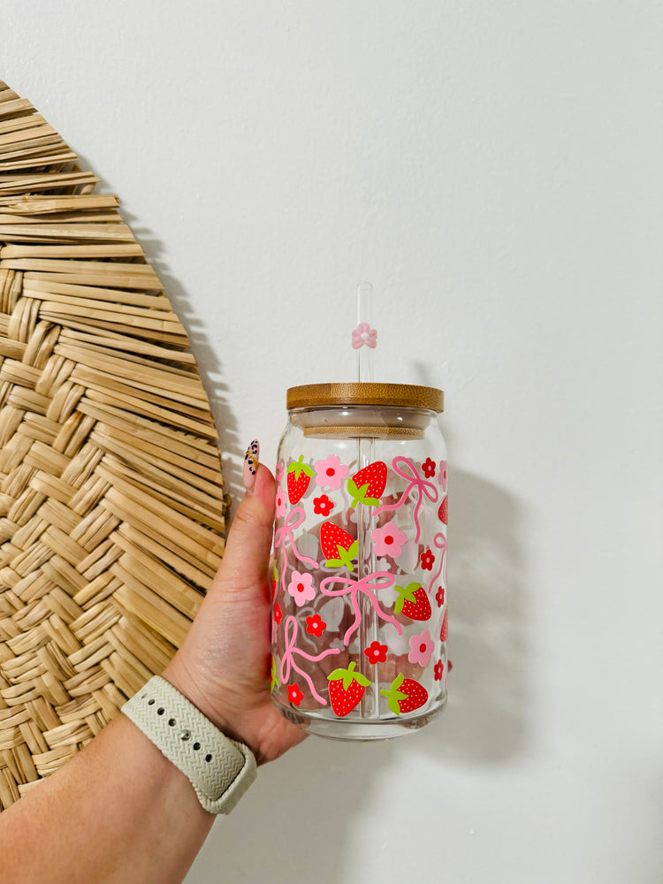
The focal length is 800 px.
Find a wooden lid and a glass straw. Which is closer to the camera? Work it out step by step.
Wooden lid: at (365, 396), depth: about 32.7 cm
Glass straw: at (363, 512), depth: about 36.6 cm
Compare the depths: 32.7 < 36.6
Answer: wooden lid
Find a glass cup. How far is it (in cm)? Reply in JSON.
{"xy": [361, 560], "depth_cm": 35.2}
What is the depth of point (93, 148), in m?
0.415
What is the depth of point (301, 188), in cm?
42.1
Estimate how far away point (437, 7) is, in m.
0.422
